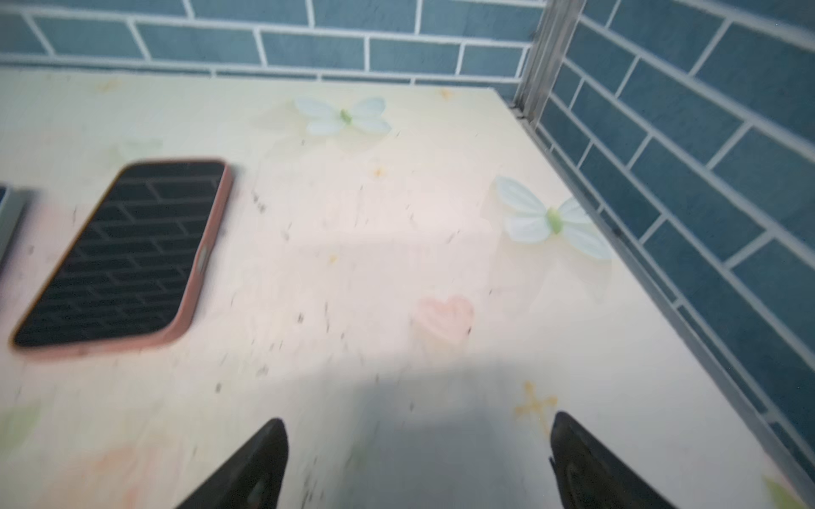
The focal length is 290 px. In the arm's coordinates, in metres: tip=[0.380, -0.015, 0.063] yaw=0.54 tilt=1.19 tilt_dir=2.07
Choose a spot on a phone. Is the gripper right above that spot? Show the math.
Phone: at (117, 299)
Where the gripper would land: (401, 461)
Gap right in the image ~ -0.158 m
Gap up in the image ~ 0.068 m
Image right, in the arm's axes = (cos(yaw), sin(yaw)) = (cos(0.54), sin(0.54)) = (0.858, 0.514)
Image up, in the arm's axes = (-sin(yaw), cos(yaw)) = (-0.514, 0.858)
Move = gap right * image right + gap up * image up = -0.158 * (0.858, 0.514) + 0.068 * (-0.514, 0.858) = (-0.171, -0.023) m
New position = tip + move = (0.380, -0.015) + (-0.171, -0.023) = (0.209, -0.038) m
Length of the move = sqrt((-0.171)**2 + (-0.023)**2) = 0.173 m
Lined up (within 0.02 m)? 0.173 >= 0.02, so no
